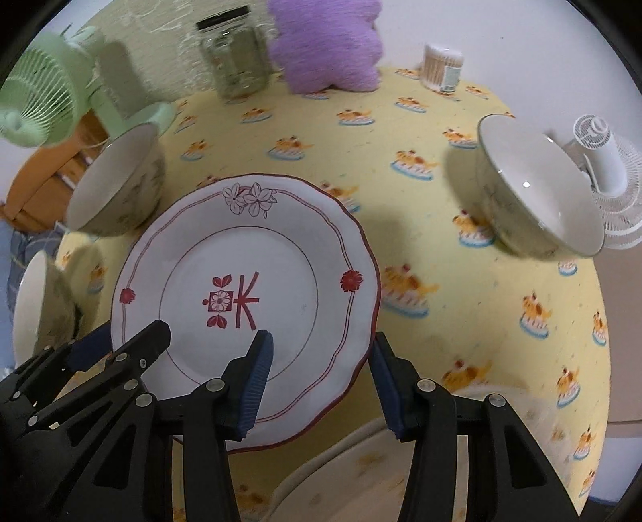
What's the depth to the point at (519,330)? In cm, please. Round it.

Around 13cm

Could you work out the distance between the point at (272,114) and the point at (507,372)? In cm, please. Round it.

Around 33cm

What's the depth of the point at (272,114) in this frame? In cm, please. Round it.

Around 24cm

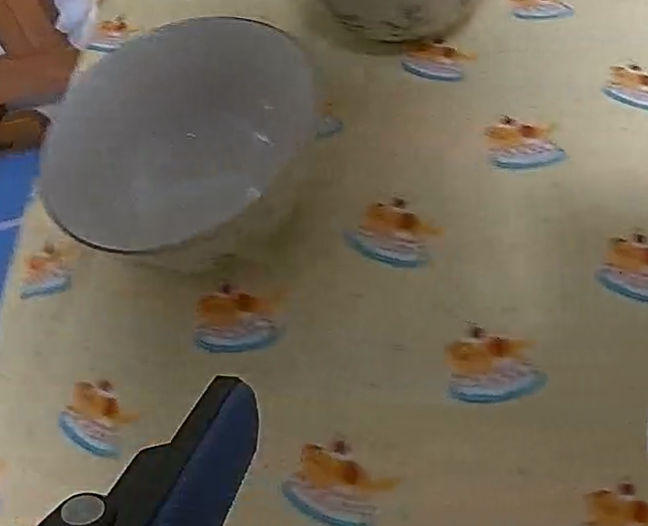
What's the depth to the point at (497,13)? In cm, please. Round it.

Around 35cm

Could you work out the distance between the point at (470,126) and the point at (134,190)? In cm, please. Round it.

Around 17cm

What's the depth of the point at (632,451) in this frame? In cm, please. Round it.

Around 22cm

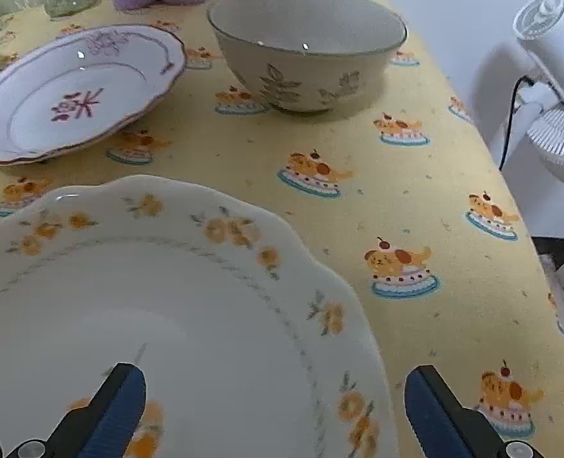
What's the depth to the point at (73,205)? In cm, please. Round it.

Around 17cm

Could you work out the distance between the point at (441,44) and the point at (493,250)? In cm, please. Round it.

Around 50cm

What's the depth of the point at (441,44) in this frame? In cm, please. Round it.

Around 56cm

